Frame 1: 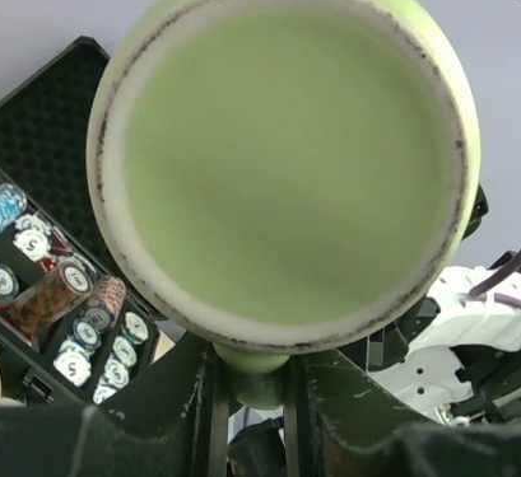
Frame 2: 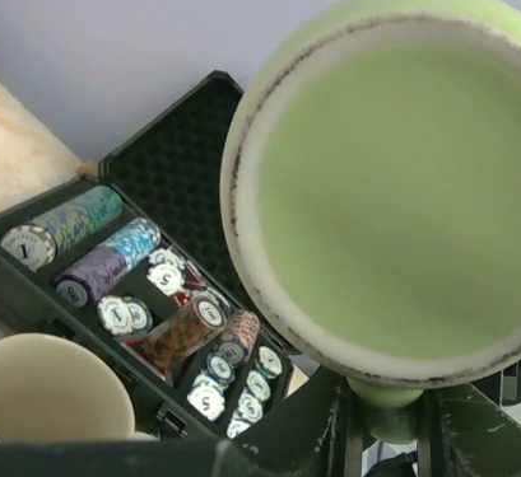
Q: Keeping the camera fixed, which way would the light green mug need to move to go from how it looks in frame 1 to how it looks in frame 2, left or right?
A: right
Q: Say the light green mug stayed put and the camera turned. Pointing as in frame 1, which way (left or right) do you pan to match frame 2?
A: left
